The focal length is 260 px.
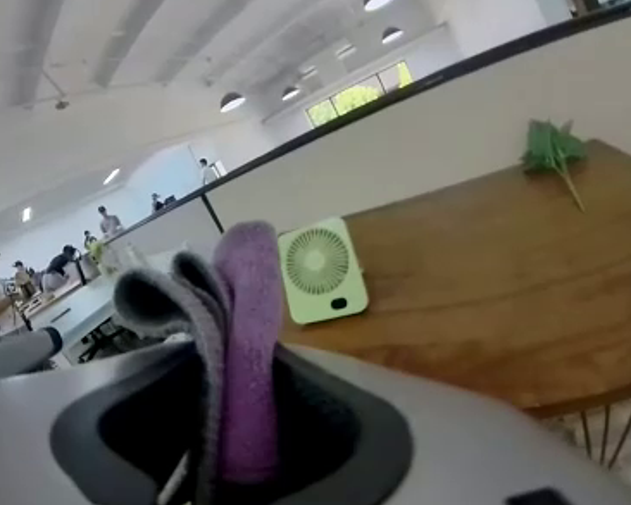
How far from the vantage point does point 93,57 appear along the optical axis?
216.2 centimetres

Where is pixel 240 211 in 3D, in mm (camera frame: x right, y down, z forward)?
(-286, -158, 967)

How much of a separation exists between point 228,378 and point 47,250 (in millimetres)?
5783

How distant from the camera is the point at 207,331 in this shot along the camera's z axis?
0.090 metres

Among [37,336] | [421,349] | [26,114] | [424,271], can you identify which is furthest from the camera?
[26,114]

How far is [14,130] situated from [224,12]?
12.795ft

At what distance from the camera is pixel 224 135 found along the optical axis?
5.242 meters

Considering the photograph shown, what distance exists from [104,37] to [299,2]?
3.483 meters

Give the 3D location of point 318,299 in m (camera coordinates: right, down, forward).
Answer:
(0.005, 0.077, 0.442)

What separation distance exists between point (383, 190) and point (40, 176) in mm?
4401

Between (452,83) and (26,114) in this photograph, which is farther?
(26,114)

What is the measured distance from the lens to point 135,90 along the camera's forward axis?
3.353 meters

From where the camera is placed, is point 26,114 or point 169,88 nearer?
point 26,114

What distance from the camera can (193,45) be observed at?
133.25 inches

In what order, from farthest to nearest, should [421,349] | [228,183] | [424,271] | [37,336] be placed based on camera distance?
[228,183], [424,271], [421,349], [37,336]

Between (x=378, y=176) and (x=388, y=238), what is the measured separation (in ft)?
0.754

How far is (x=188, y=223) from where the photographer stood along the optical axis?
1.101 metres

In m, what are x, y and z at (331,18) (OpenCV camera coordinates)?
(0.663, -4.815, 4.281)

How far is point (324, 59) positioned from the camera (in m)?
5.397

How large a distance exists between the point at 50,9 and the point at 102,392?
3635 mm

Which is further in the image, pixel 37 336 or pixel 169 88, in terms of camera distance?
pixel 169 88

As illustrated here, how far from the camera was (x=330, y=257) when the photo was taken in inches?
17.46

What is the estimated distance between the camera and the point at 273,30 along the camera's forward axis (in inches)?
158.45
